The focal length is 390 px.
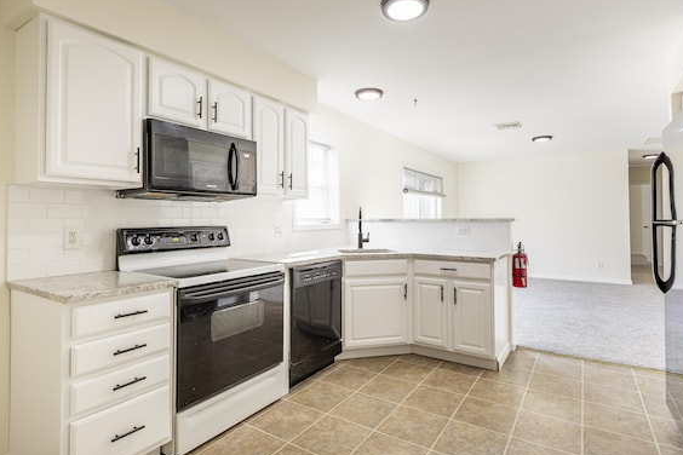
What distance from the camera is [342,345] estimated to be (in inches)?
127

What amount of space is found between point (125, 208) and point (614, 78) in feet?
13.2

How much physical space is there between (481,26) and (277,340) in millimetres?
2426

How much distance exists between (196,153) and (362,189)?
8.75 ft

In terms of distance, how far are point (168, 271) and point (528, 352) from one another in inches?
118

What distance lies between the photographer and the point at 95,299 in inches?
67.3

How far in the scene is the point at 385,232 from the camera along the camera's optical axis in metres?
4.17

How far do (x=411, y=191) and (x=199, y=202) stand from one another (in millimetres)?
4010

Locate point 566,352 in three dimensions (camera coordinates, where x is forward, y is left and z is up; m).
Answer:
(3.38, -1.95, -1.08)

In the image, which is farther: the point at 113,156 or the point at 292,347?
the point at 292,347

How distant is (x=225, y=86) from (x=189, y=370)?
1.79m

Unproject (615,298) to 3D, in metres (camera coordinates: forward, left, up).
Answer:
(5.52, -3.90, -1.00)

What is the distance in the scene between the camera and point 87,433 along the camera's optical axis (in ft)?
5.59

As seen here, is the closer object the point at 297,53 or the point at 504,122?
the point at 297,53

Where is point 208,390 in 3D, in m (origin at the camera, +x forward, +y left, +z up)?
(2.14, 0.71, -0.87)

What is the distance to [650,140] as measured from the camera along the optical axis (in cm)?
589

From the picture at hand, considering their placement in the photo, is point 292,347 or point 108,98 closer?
point 108,98

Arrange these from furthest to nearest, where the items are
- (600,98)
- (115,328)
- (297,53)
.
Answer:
1. (600,98)
2. (297,53)
3. (115,328)

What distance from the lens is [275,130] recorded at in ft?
10.0

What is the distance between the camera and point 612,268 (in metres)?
6.78

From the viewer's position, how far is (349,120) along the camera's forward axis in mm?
4553

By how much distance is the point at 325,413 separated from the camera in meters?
2.44

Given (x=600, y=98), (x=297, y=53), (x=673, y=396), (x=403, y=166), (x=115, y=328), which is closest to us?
(x=115, y=328)
